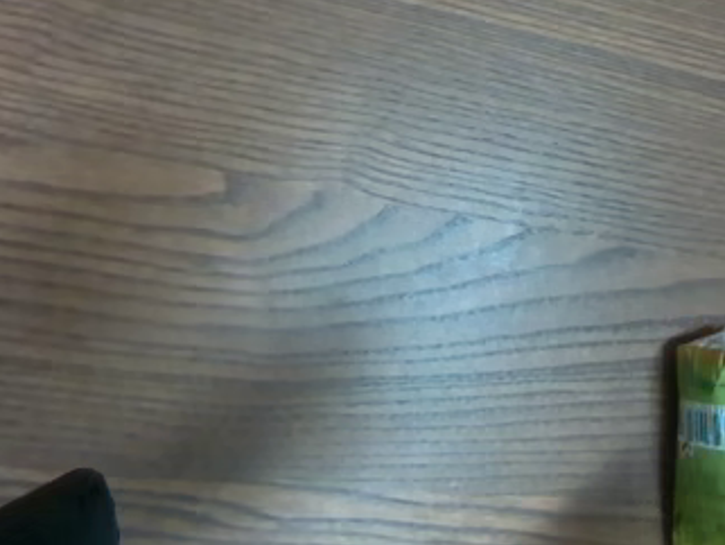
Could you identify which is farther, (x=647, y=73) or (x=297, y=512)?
(x=647, y=73)

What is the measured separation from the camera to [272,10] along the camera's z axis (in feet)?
1.040

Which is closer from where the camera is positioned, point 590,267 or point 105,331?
point 105,331

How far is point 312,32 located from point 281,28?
1.3 centimetres

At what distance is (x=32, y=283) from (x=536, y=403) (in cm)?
21.0

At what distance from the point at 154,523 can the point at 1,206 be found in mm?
134

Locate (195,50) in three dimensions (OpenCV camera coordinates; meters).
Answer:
(-0.066, -0.091, 0.312)

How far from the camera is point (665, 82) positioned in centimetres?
34.1

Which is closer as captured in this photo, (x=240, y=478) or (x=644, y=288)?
(x=240, y=478)

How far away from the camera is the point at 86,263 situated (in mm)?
304

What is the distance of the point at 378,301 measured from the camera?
1.043ft

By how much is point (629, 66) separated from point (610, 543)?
0.226 meters

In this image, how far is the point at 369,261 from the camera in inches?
12.53

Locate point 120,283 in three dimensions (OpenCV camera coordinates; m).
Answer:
(-0.092, 0.004, 0.305)

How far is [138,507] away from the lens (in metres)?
0.302

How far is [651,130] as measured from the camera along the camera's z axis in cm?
33.8

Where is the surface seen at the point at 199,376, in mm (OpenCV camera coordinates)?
(-62, 41, 307)

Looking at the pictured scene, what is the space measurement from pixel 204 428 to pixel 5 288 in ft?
0.295

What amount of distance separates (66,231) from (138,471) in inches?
3.79

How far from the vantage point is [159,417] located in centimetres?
30.5

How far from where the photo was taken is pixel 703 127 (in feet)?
1.123
